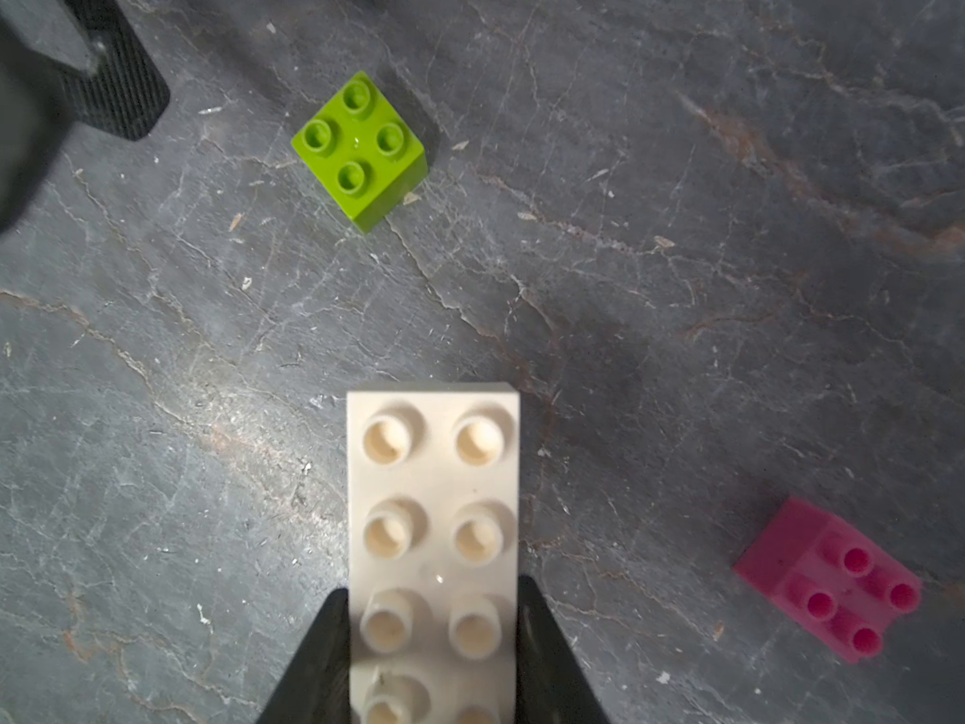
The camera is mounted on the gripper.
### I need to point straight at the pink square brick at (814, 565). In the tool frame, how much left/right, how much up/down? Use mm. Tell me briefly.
Shift 120 mm right and 20 mm down.

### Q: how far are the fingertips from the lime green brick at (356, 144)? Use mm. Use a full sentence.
The lime green brick at (356, 144) sits 129 mm from the gripper's fingertips.

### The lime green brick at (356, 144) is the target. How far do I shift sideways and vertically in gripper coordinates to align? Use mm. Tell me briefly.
You'd move 22 mm left and 87 mm up.

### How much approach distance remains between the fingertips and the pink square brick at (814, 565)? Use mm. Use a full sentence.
The axial distance from the jaws to the pink square brick at (814, 565) is 33 mm.

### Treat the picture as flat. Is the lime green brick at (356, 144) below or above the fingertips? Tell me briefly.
In the picture, the lime green brick at (356, 144) is above the fingertips.

